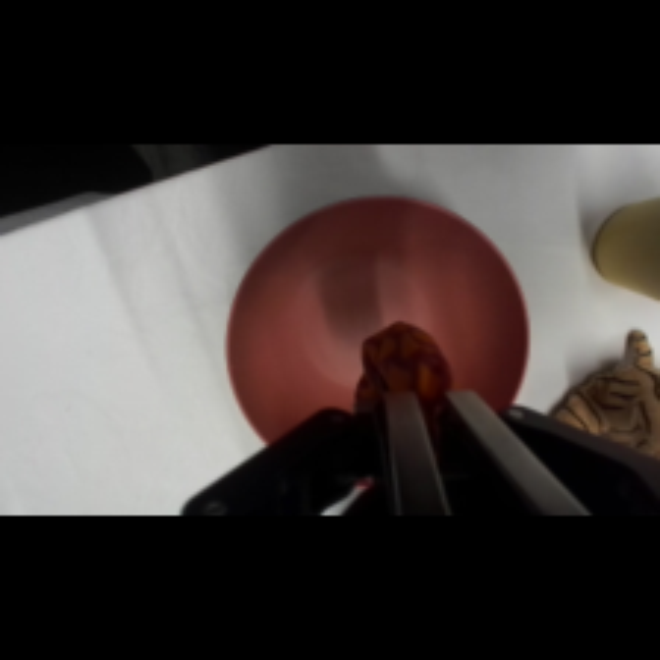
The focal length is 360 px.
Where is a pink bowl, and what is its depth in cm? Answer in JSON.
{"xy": [316, 331], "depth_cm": 26.2}
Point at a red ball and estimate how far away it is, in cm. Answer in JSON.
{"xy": [402, 360], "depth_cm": 13.8}
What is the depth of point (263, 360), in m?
0.24
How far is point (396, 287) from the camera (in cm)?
25.4
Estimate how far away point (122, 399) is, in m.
0.28
